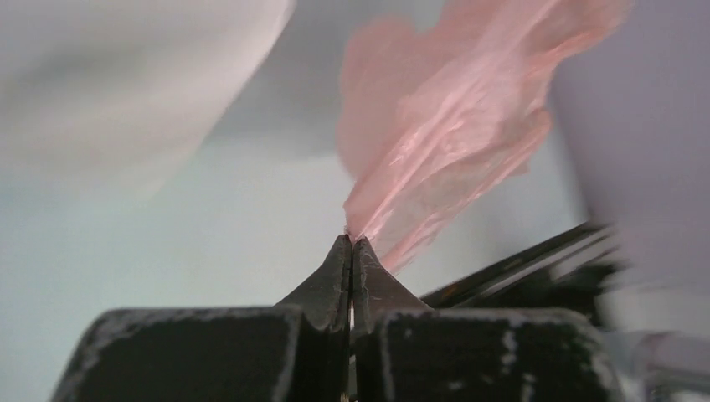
shallower of the surface at (331, 61) and the surface at (35, 59) ... the surface at (35, 59)
closest to lens, the surface at (553, 202) or the surface at (61, 172) ... the surface at (61, 172)
the surface at (299, 110) distance from the surface at (58, 121) ... 24.7 cm
estimated depth of the surface at (58, 121) ... 33.6 cm
